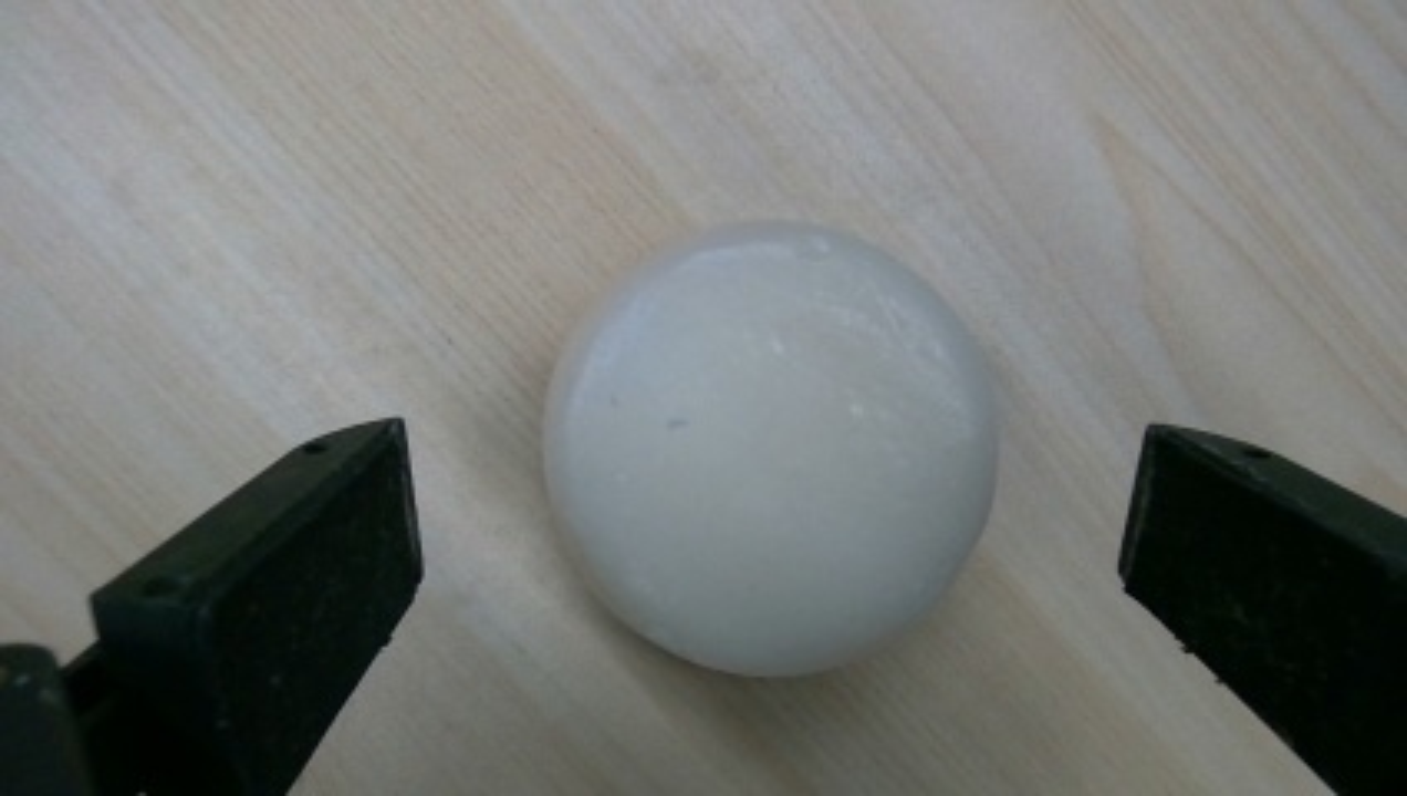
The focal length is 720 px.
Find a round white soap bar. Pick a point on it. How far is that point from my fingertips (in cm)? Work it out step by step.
Where the fingertips would meet: at (759, 439), depth ≈ 11.2 cm
Round white soap bar: at (768, 436), depth ≈ 9.6 cm
Forward = object depth - fingertip depth = 9.6 - 11.2 = -1.6 cm
Right of the fingertips ≈ 0.0 cm
Down from the fingertips ≈ -0.1 cm
Distance = sqrt(forward^2 + right^2 + down^2) = sqrt((-1.6)^2 + 0.0^2 + (-0.1)^2) = 1.6 cm
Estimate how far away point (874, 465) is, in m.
0.10
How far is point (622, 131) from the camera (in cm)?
13.0
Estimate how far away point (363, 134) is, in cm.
12.8
